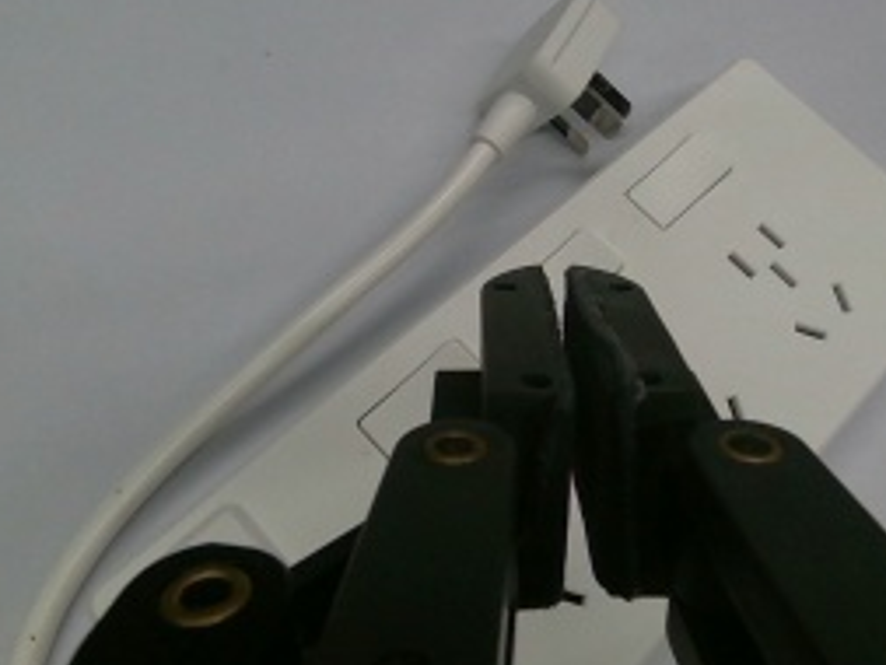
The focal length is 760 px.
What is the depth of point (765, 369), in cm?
18.2
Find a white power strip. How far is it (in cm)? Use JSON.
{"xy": [796, 264], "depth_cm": 19.4}
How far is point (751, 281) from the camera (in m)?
0.190
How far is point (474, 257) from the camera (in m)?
0.212
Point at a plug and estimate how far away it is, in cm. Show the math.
Pixel: (548, 85)
Opposite edges: (502, 152), (608, 46)
Span in the image = sqrt((608 - 502)**2 + (152 - 46)**2) = 150 px
Real span ~ 4.1 cm
Distance from the camera = focal length * real span / span in the image = 760 * 4.1 / 150 = 20.8 cm
